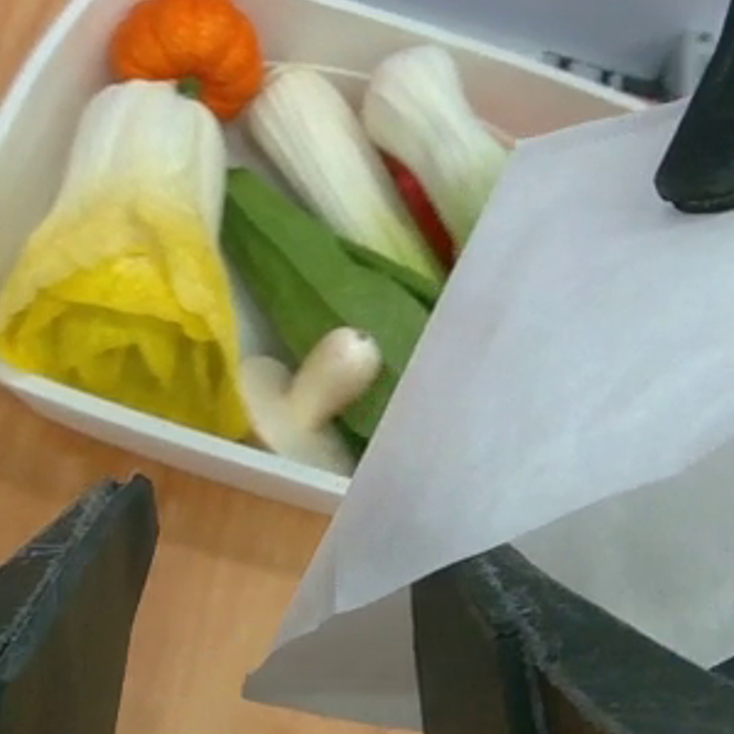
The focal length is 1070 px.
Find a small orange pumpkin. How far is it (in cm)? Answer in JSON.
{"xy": [185, 42], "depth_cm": 54.8}
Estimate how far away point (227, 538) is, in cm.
51.3
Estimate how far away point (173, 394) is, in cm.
48.0
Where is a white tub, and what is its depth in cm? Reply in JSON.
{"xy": [322, 30], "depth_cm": 58.2}
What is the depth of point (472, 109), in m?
0.591
